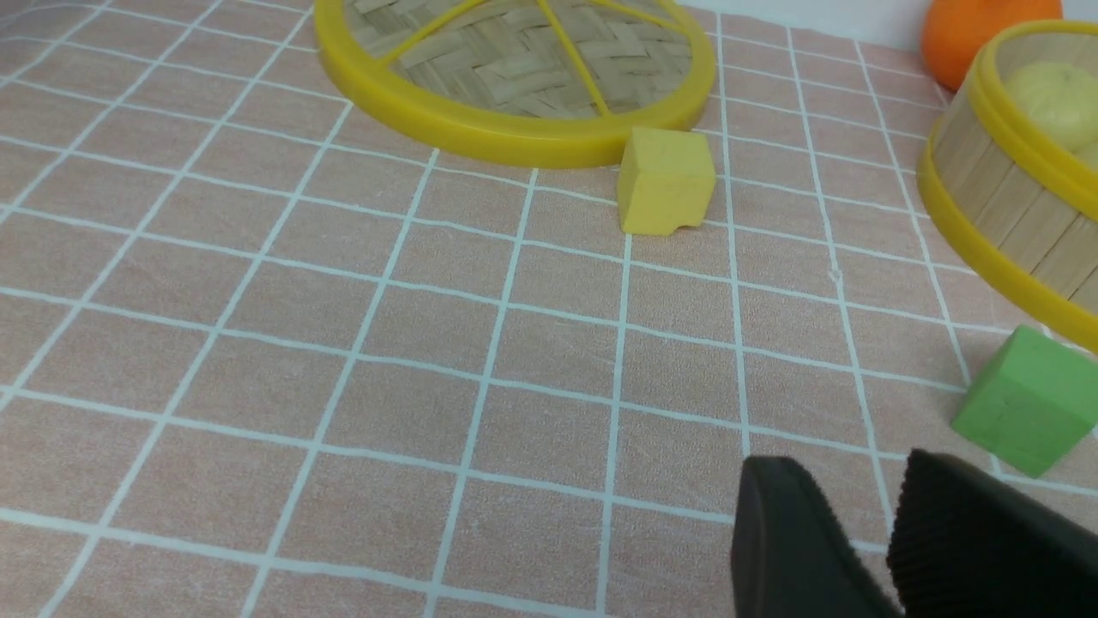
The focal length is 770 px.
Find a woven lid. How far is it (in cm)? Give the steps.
Location: (482, 52)
Edge pixels: (379, 59), (691, 59)
Apparent size = 691 - 379 = 312 px
True size: about 16.9 cm
Depth = focal length * true size / apparent size = 770 * 16.9 / 312 = 41.7 cm
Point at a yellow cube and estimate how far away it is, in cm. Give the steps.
Location: (669, 174)
Edge pixels: (661, 235), (672, 130)
Apparent size = sqrt((672 - 661)^2 + (235 - 130)^2) = 106 px
True size: about 4.7 cm
Depth = focal length * true size / apparent size = 770 * 4.7 / 106 = 34.1 cm
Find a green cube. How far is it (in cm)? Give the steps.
Location: (1027, 417)
Edge pixels: (1002, 458), (1068, 348)
Apparent size = sqrt((1068 - 1002)^2 + (458 - 348)^2) = 128 px
True size: about 4.7 cm
Depth = focal length * true size / apparent size = 770 * 4.7 / 128 = 28.3 cm
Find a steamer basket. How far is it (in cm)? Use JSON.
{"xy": [1008, 187], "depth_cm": 34.8}
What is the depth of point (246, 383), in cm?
25.8
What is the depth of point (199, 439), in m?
0.24
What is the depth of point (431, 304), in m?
0.30
